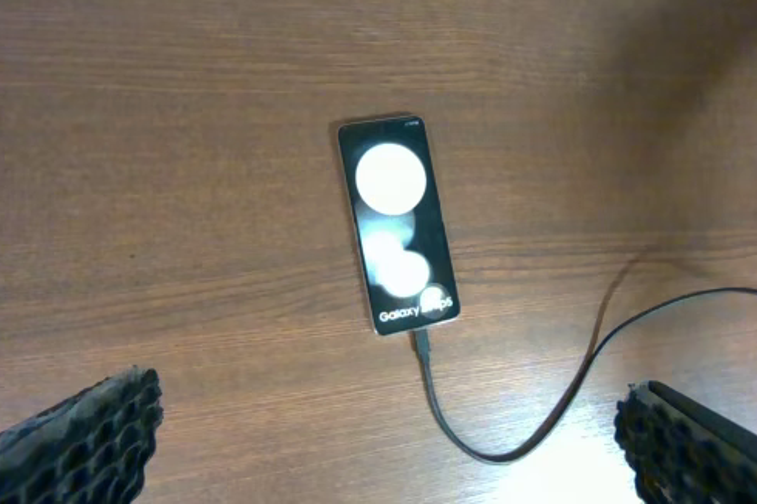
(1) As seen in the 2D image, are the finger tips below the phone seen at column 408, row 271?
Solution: Yes.
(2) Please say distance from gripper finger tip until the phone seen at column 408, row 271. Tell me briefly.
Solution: About 0.299 m.
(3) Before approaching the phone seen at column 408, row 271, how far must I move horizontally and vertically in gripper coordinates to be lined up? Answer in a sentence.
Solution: Shift 0.006 m to the right and 0.133 m down.
